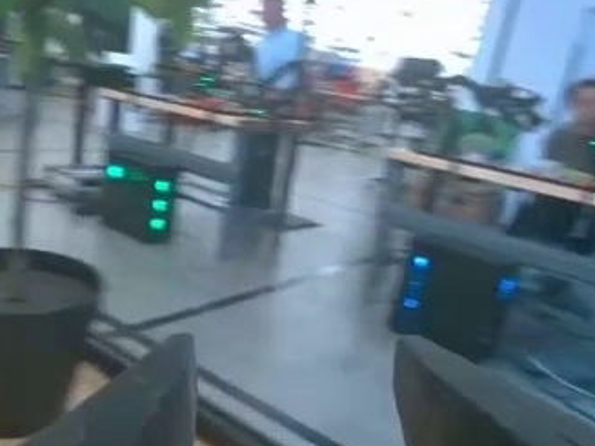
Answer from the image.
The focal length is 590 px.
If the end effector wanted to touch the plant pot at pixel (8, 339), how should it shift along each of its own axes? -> left: 0.138 m, then down: 0.097 m, then forward: 0.207 m
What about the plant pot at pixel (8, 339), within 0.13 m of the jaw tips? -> nope
